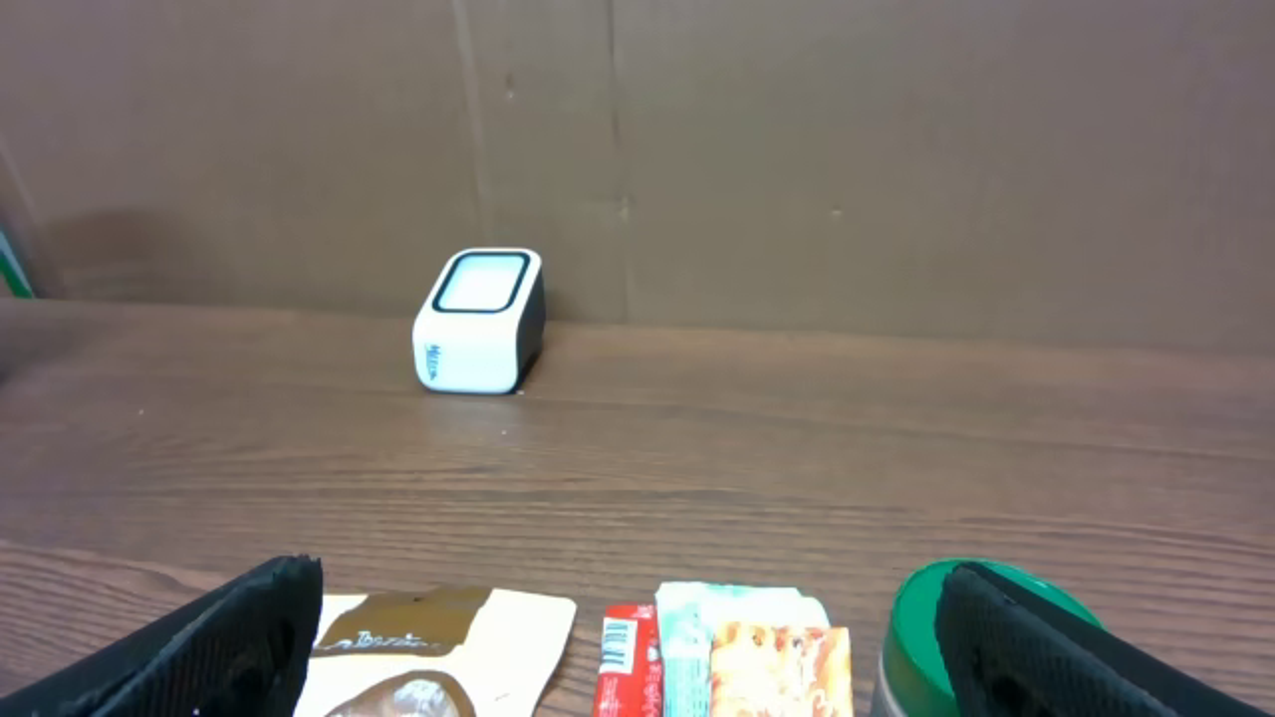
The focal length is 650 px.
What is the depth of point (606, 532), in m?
0.375
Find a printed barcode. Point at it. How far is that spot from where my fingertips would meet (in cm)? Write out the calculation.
Where the fingertips would meet: pixel (630, 593), depth ≈ 9.5 cm
Printed barcode: pixel (618, 628), depth ≈ 30.5 cm
Ahead = object depth - fingertip depth = 30.5 - 9.5 = 21.0 cm
Right of the fingertips ≈ -0.6 cm
Down from the fingertips ≈ 9.4 cm
Total distance = √(ahead² + right² + down²) = √(21.0² + (-0.6)² + 9.4²) = 23.0 cm
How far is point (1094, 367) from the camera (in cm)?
52.2
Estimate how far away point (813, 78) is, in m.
0.522
